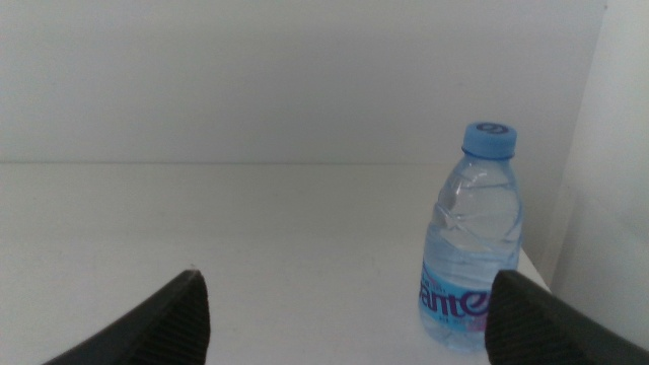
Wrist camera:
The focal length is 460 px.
Operator: How far left or right, up or down, and forward or back must the fingertips move to reach the blue cap at pixel (490, 137)? No need to be exact.
Robot: 91 mm right, then 1 mm up, then 167 mm forward
Operator: State whether the bottle at pixel (474, 241) appears left or right of the gripper.
Robot: Right
Operator: How deep is the bottle at pixel (474, 241) relative to the fingertips, in the gripper's pointing direction? No need to be exact.
Robot: 166 mm
